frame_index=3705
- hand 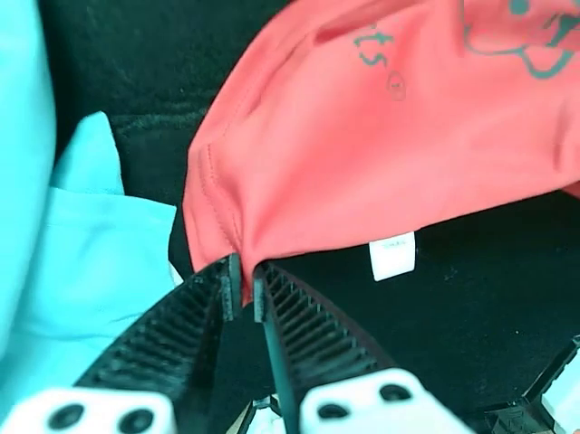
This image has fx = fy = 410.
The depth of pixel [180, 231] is 23.1 centimetres.
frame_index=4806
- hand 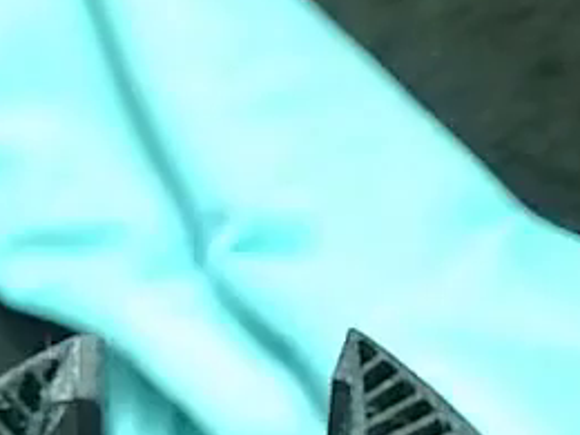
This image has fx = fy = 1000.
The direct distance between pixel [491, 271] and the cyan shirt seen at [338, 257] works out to 4.6 centimetres.
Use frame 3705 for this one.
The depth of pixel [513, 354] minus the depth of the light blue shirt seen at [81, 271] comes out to 4.7 centimetres.
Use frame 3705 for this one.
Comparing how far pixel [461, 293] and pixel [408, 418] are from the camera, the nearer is pixel [408, 418].
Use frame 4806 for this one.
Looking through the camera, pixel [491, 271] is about 29.9 centimetres away.
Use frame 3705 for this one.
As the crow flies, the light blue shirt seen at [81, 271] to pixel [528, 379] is 28.0 centimetres.
